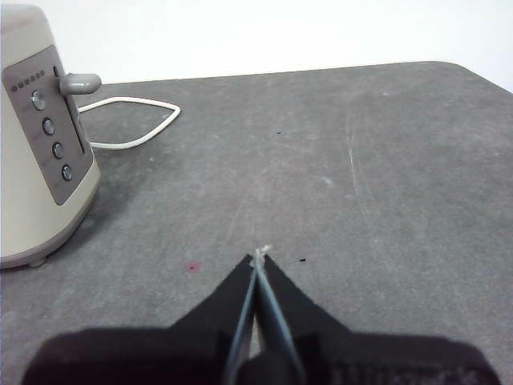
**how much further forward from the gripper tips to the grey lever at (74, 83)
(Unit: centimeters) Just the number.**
19.1

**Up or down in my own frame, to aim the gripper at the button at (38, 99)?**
up

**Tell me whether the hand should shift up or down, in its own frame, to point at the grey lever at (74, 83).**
up

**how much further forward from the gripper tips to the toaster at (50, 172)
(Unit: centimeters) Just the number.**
15.5

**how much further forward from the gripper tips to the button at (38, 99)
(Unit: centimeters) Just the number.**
16.2

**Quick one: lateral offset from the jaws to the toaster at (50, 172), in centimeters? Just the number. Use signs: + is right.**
-16.5

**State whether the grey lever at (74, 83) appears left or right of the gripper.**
left

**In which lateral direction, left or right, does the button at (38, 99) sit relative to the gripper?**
left

